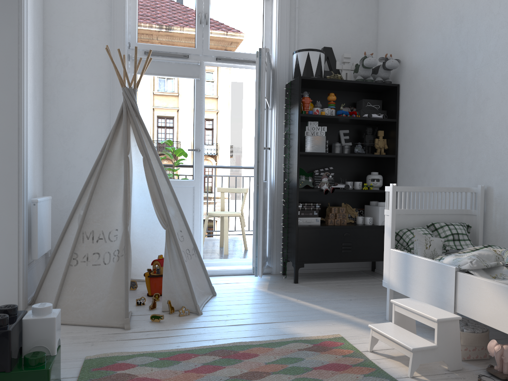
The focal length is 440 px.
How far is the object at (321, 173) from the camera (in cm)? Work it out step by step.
Endpoints: (312, 177), (334, 177)
True span ≈ 19.3 cm
Span in the image = 334 - 312 = 22 px
Depth = focal length · true span / span in the image = 440 · 19.3 / 22 = 386.0 cm
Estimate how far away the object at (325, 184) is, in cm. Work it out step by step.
Endpoints: (325, 172), (332, 192)
True span ≈ 17.7 cm
Span in the image = √((332 - 325)² + (192 - 172)²) = 21 px
Depth = focal length · true span / span in the image = 440 · 17.7 / 21 = 370.9 cm
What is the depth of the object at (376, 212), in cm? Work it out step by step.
Endpoints: (378, 202), (377, 225)
True span ≈ 20.7 cm
Span in the image = √((378 - 377)² + (225 - 202)²) = 23 px
Depth = focal length · true span / span in the image = 440 · 20.7 / 23 = 396.0 cm
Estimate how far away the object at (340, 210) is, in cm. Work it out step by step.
Endpoints: (326, 211), (358, 214)
True span ≈ 28.8 cm
Span in the image = √((358 - 326)² + (214 - 211)²) = 32 px
Depth = focal length · true span / span in the image = 440 · 28.8 / 32 = 396.0 cm
